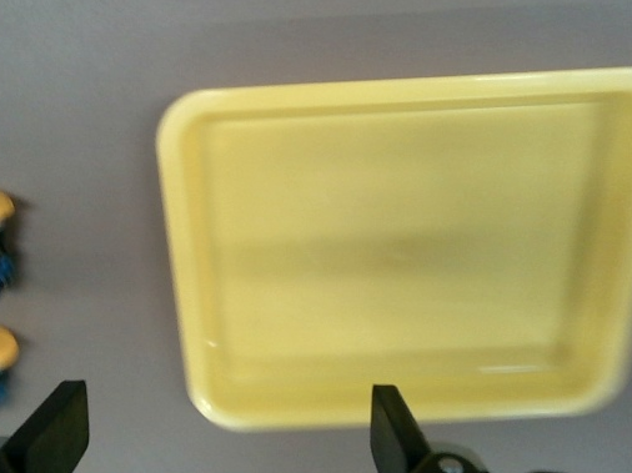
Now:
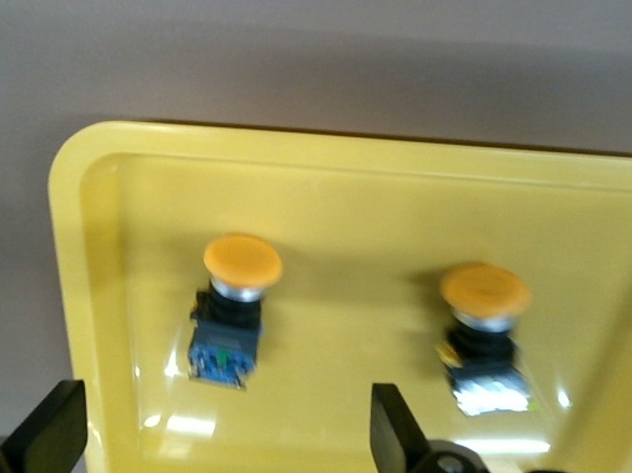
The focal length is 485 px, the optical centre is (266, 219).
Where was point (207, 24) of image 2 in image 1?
[261, 17]
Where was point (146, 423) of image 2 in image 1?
[233, 355]
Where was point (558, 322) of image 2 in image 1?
[556, 219]
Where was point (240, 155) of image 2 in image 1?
[297, 104]
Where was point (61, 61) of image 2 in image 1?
[157, 58]
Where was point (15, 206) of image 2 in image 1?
[124, 176]
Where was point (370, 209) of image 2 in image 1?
[394, 142]
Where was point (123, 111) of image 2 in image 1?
[203, 90]
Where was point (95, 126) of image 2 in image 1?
[191, 96]
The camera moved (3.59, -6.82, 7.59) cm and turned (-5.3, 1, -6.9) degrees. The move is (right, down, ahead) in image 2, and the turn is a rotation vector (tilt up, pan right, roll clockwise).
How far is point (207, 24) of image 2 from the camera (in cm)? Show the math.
Same point in image 1: (261, 17)
Lens distortion: small
With the camera's turn undone = (261, 17) rotated by (5.3, -1, 6.9) degrees = (280, -37)
Disparity in x = 280 - 207 = 73 px
Pixels from centre = 280 - 266 = 14 px
Depth = (focal length · move right - pixels from centre · move ahead) / disparity = (485 · 3.59 - 14 · 7.59) / 73 = (1741.15 - 106.26) / 73 = 1634.89 / 73 = 22.4 cm
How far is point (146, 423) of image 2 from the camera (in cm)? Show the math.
Same point in image 1: (233, 355)
Lens distortion: small
With the camera's turn undone = (233, 355) rotated by (5.3, -1, 6.9) degrees = (212, 303)
Disparity in y = 303 - 423 = -120 px
Pixels from centre = 303 - 219 = 84 px
Depth = (focal length · move down - pixels from centre · move ahead) / disparity = (485 · (-6.82) - 84 · 7.59) / (-120) = (-3307.7 - 637.56) / (-120) = -3945.26 / (-120) = 32.9 cm
